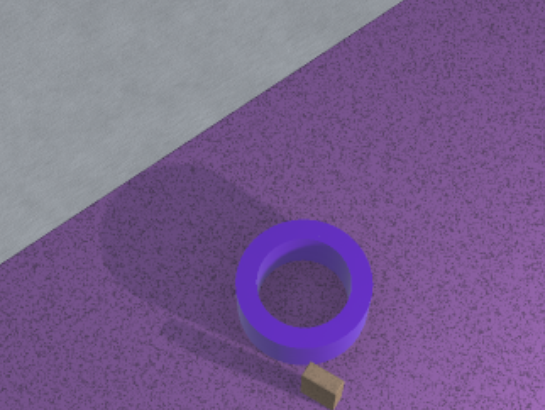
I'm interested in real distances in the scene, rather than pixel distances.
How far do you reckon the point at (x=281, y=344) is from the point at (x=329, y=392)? 53 millimeters
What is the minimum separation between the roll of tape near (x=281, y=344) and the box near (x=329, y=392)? 12 millimeters
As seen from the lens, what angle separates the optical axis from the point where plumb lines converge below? 24°
